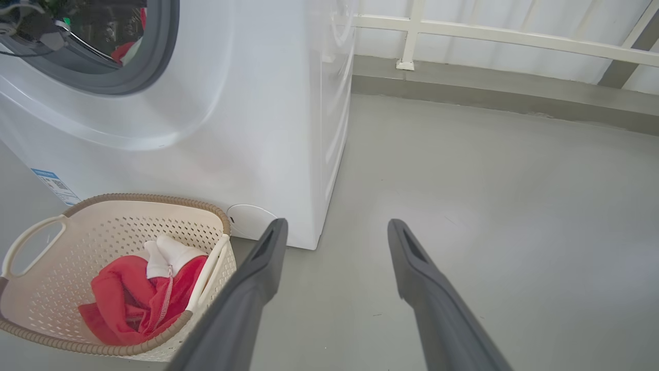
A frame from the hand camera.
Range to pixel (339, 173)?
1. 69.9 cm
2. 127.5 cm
1.

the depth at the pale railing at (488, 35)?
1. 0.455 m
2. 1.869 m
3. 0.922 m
3.

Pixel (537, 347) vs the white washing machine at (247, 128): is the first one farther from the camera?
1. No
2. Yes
2.

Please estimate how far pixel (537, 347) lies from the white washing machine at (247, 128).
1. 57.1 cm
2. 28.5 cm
1.

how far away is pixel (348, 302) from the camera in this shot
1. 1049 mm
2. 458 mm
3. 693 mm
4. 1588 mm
2.

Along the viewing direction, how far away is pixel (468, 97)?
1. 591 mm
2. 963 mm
2.

